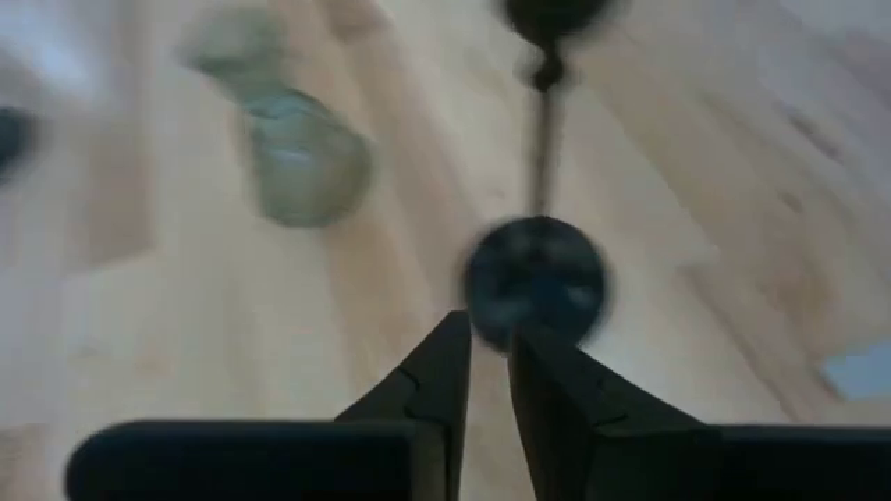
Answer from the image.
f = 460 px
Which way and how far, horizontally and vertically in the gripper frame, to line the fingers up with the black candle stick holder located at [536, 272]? 28 mm to the right / 20 mm down.
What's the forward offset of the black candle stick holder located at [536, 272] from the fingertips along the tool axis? Approx. 84 mm.
